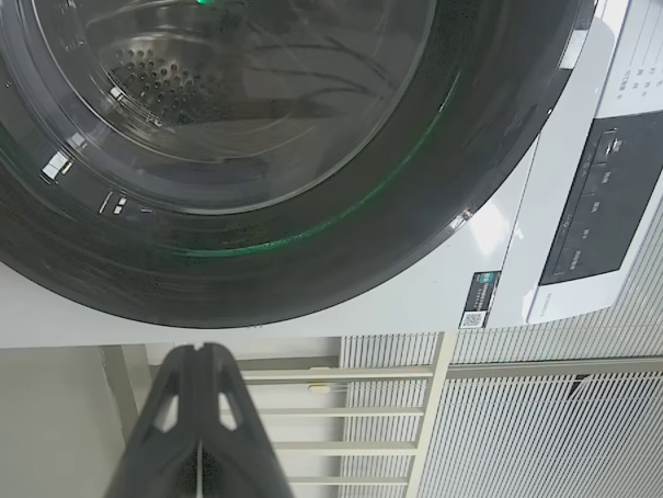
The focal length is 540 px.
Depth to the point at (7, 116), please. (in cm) approximately 35cm
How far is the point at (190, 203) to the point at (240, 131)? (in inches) approximately 3in
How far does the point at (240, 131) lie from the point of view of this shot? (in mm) approximately 414mm
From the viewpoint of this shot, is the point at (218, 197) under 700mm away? yep
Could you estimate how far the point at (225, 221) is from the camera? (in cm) approximately 41cm
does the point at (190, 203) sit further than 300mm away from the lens yep
